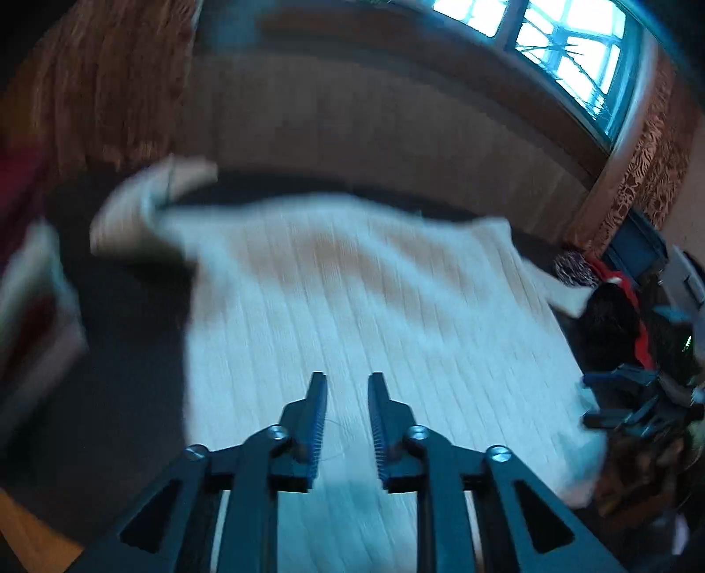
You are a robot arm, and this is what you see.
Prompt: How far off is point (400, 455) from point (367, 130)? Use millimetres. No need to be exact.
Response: 715 mm

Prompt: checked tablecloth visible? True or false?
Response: false

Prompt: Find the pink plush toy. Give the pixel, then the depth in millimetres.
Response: not in the image

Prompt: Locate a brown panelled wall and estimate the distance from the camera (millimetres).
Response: (373, 124), 585 mm

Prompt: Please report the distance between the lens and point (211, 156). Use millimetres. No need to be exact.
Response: 602 mm

